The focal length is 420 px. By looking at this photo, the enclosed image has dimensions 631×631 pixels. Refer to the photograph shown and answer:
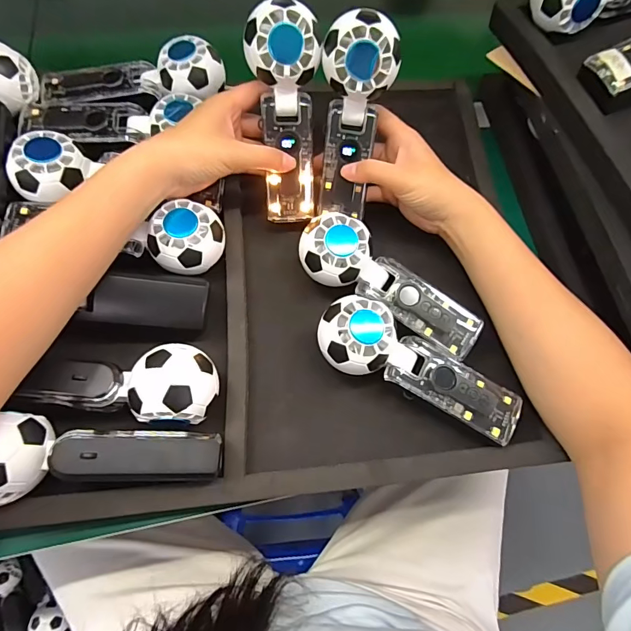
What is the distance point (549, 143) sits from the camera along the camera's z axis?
1.271 feet

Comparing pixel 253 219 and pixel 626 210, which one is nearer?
pixel 626 210

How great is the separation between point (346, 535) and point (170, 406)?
0.38 meters

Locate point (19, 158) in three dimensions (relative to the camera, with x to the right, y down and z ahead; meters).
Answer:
(-0.244, -0.130, 0.349)

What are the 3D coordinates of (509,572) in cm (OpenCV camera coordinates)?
(25.3, 33.4, 54.7)

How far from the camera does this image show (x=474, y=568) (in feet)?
1.63

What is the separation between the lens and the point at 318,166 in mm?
392

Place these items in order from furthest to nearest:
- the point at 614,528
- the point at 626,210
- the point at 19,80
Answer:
the point at 19,80 > the point at 626,210 > the point at 614,528

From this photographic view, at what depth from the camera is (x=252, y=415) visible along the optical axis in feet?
1.17

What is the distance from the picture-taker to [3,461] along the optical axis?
26.5 cm

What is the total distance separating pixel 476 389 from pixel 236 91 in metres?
0.32

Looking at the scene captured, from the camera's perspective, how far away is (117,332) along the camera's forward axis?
34.0cm

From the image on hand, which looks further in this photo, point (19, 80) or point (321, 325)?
point (19, 80)

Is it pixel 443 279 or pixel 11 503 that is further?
pixel 443 279

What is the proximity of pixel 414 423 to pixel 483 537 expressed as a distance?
273mm

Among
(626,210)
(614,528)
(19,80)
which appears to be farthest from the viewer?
(19,80)

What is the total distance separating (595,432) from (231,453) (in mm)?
268

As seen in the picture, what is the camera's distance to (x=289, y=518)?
94.8 centimetres

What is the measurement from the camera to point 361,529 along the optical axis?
0.56 meters

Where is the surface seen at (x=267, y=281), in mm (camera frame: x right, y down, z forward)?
(-46, -33, 402)

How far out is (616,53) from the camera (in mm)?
346

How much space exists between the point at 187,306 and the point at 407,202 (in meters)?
0.21

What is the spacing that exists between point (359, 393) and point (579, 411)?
0.17 m
